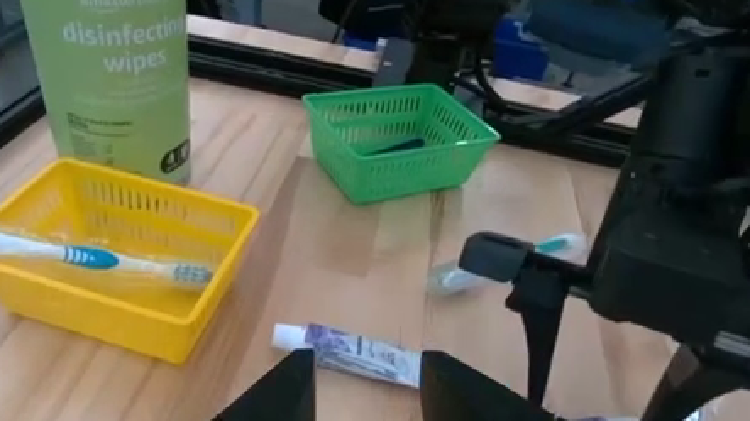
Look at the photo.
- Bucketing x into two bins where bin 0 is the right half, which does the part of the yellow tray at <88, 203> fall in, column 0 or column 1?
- Column 1.
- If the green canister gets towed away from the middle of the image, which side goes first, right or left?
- Left.
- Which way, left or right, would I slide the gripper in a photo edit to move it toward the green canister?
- Left.
